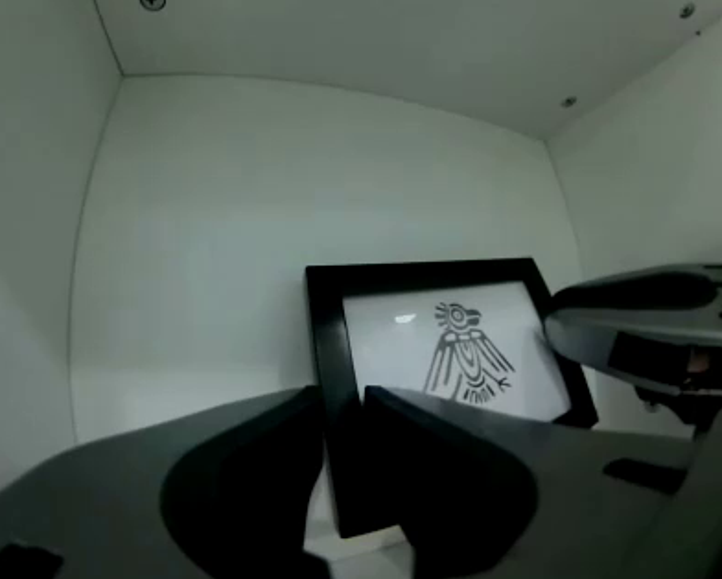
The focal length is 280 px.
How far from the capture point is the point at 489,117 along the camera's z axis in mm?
206

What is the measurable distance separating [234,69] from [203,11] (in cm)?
4.4

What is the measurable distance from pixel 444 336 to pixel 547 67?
0.210 meters

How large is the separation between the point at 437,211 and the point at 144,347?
186mm

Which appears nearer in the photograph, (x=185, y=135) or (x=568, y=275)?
(x=185, y=135)

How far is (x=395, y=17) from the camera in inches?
4.45

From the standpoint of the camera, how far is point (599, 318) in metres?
0.111

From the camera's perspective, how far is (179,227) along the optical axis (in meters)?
0.123

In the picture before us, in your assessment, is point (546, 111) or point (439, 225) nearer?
point (439, 225)

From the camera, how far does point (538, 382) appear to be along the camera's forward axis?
143 millimetres

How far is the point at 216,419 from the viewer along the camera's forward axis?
7.0cm

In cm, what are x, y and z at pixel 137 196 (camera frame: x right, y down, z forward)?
(-11.9, -4.6, 11.6)

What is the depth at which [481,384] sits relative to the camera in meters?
0.135

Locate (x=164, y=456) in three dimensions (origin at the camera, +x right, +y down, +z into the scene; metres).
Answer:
(-0.041, 0.037, 0.048)

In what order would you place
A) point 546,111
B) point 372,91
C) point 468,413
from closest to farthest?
1. point 468,413
2. point 372,91
3. point 546,111

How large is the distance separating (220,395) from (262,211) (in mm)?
96

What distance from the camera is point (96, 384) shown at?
0.101 m

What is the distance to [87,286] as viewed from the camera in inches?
4.09

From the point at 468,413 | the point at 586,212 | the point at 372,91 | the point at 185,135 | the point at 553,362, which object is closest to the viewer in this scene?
the point at 468,413

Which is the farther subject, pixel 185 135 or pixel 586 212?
pixel 586 212

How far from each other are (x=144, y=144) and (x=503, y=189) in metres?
0.255

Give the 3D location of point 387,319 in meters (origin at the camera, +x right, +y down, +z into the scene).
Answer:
(0.013, 0.014, 0.132)

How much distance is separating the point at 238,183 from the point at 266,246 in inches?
1.55
